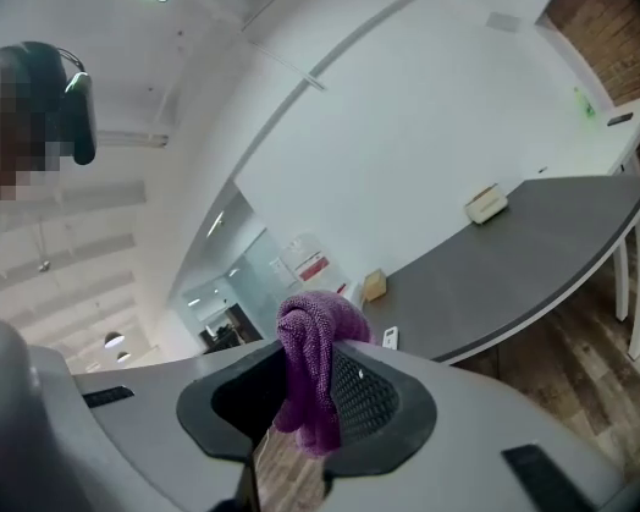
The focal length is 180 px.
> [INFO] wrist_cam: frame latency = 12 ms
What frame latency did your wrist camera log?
12 ms
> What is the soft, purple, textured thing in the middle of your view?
It is a purple cloth, which looks like a small towel.
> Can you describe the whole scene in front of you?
I'm in a bright indoor space with white walls, a wood-look floor and glass panels in the background, seen at a tilt. My dark gripper is in the foreground with a purple cloth at its jaws, and beyond it is a long grey table with a few small items on it. A person wearing headphones is partly visible at the upper left, with the face blurred out.
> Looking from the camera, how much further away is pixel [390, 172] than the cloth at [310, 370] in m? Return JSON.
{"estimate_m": 0.896}
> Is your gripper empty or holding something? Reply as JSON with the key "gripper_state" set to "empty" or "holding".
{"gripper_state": "holding"}
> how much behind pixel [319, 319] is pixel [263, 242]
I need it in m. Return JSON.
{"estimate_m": 3.504}
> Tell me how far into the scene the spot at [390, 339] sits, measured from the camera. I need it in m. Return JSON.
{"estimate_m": 0.576}
